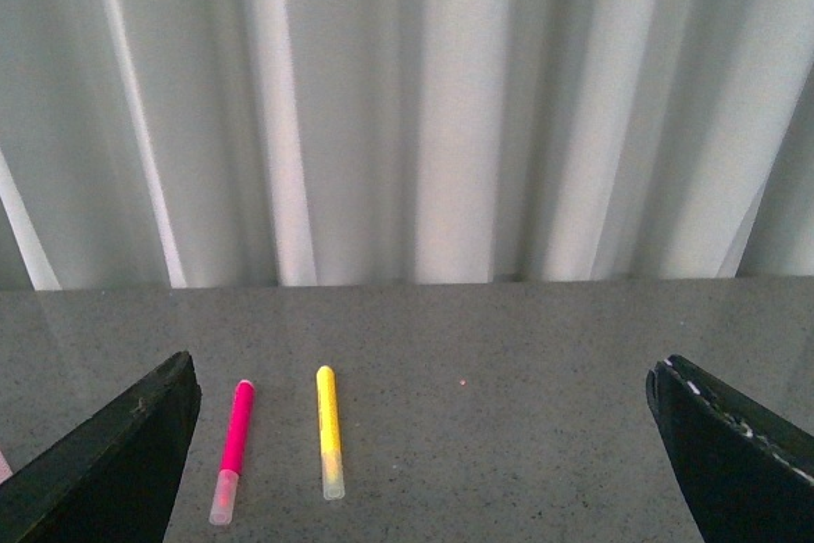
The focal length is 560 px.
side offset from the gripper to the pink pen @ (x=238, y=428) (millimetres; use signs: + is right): -116
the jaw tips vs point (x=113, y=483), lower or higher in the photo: higher
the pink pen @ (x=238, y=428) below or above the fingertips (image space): below
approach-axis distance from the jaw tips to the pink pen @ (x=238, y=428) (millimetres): 238
